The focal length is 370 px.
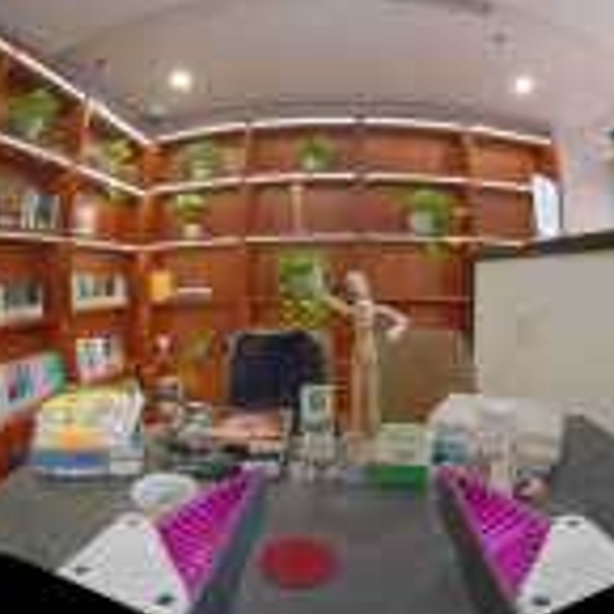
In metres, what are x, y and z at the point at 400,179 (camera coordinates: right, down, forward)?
(0.660, -0.940, 2.542)

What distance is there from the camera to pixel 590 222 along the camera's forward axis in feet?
7.485

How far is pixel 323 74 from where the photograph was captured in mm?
2108

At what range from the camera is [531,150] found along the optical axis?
2.526 metres

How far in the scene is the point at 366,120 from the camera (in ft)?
8.112

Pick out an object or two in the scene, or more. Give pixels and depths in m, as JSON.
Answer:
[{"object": "grey worktop", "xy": [362, 599], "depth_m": 0.286}, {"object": "flat red round disc", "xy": [298, 561], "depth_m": 0.355}]

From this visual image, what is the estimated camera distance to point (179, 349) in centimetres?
292.7

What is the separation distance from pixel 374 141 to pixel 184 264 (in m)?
1.776

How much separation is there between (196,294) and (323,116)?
5.411ft

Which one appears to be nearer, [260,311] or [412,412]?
[412,412]

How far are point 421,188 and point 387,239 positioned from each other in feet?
1.735

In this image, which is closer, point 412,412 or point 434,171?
point 412,412

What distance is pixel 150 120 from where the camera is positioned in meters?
2.566

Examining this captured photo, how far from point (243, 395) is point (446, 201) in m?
1.988

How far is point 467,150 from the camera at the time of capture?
2426mm

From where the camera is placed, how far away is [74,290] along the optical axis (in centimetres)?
196.8

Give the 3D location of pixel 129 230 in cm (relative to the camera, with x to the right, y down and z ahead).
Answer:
(-150.7, -64.9, 281.2)

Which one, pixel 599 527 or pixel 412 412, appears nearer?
pixel 599 527
